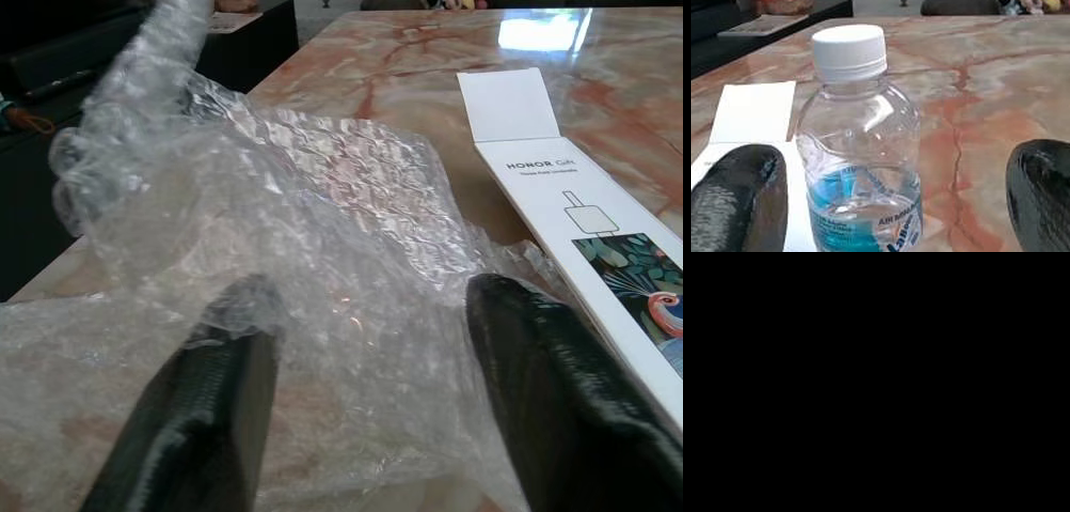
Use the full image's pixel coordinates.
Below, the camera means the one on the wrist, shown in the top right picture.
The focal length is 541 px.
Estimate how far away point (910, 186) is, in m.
0.23
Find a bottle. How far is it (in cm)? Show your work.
Location: (863, 215)
Edges: (805, 177), (918, 172)
Size in the image = sqrt((918 - 805)**2 + (177 - 172)**2) = 113 px
True size ~ 4.9 cm
Depth = focal length * true size / size in the image = 541 * 4.9 / 113 = 23.5 cm
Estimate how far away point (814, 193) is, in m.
0.23
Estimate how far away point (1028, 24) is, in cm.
77.0
